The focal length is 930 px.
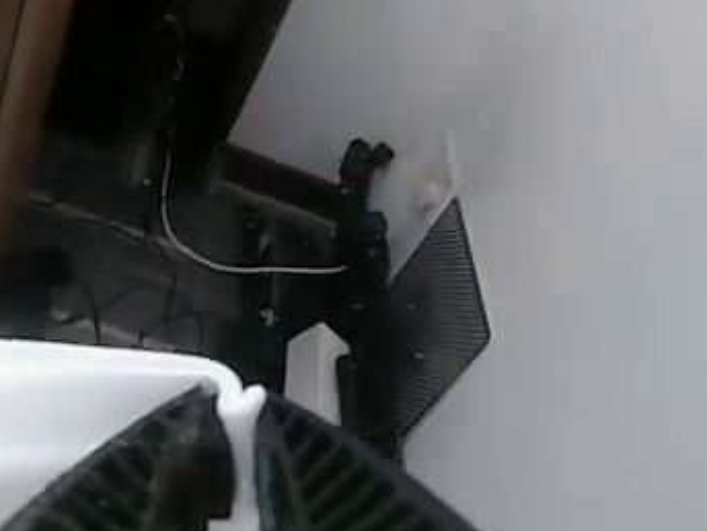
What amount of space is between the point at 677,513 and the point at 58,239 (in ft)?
3.402

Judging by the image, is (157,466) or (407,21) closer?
(157,466)

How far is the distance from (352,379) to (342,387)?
3.1cm

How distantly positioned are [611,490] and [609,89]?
1.661 ft

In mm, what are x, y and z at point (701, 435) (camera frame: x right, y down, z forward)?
(325, 159, 898)

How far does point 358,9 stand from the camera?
5.447ft

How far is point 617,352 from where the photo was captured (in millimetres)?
1037

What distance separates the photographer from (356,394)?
4.567 ft

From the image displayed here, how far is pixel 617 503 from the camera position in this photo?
3.184 feet

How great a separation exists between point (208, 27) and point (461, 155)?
0.556 metres

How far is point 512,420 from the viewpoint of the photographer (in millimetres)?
1177

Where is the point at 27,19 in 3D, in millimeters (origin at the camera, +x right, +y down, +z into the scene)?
(-340, -257, 965)

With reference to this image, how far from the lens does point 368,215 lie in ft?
5.707

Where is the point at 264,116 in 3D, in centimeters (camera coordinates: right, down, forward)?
(-17.4, -29.0, 181.4)

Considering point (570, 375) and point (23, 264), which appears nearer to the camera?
point (570, 375)

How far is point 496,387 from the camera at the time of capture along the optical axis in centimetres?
123.1

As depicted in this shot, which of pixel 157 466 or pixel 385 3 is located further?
pixel 385 3

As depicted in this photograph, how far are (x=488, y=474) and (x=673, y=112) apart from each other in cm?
48.7

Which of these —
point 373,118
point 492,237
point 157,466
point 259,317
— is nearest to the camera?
point 157,466

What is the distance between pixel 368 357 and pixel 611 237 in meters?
0.482

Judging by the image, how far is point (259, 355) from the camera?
1.503m

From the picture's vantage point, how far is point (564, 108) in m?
1.287

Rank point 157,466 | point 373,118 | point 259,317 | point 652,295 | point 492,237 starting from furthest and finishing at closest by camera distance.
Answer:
point 373,118
point 259,317
point 492,237
point 652,295
point 157,466
